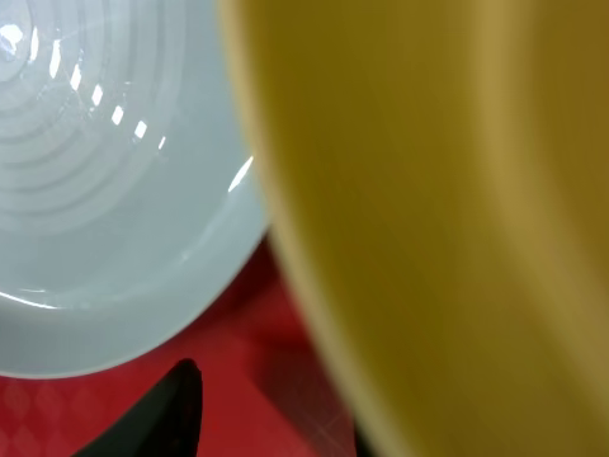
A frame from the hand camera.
Input: Which would the camera see as farther away: the surface at x=466, y=123 or the surface at x=55, y=202?
Output: surface at x=55, y=202
Input: how far away is the surface at x=310, y=428 from the camera in this shot
Give it in cm. Leave out the unit.
Output: 10.7
Input: Estimate, in the real 3D scene, the distance from the surface at x=310, y=428 to the surface at x=118, y=292. Give it in cm. Leave out the unit.
Output: 6.6
Input: What's the 3D distance the surface at x=81, y=282 to the surface at x=466, y=123? Give it in cm. Leave out the unit.
Output: 11.3
